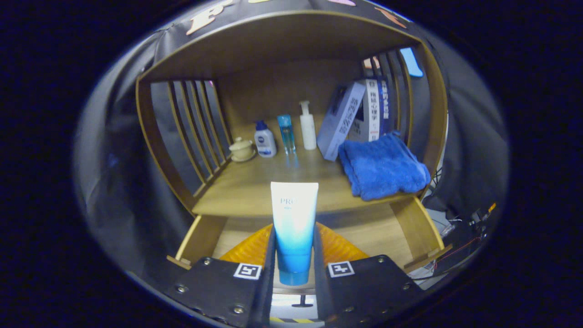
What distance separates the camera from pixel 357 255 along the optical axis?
78 millimetres

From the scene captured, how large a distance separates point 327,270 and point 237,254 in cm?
6.1

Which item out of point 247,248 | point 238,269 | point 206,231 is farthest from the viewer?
point 206,231

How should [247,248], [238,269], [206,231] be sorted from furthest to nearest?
1. [206,231]
2. [247,248]
3. [238,269]

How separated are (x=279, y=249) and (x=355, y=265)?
0.256ft

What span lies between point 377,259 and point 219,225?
0.609m

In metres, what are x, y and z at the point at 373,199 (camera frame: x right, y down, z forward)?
(0.166, 0.072, 0.281)

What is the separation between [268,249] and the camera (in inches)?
3.71

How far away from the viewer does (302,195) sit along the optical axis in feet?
0.395

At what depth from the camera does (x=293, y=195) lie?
121 mm

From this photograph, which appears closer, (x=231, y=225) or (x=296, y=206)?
(x=296, y=206)

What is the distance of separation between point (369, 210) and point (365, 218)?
0.053 meters

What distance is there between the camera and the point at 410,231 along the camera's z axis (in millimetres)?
362

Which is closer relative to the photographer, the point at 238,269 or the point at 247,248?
the point at 238,269

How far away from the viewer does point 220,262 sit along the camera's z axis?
0.064 m

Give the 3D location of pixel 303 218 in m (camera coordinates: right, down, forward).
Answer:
(0.006, 0.047, 0.120)

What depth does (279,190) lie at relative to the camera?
12.2 centimetres

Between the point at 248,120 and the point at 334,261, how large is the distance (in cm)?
58.8

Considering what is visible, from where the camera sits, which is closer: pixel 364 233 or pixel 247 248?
pixel 247 248

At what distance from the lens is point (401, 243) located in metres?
0.369

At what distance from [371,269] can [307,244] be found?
0.237 ft

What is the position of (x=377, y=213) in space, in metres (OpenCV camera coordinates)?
(0.347, 0.213, 0.540)

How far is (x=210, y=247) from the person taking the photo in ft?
1.346
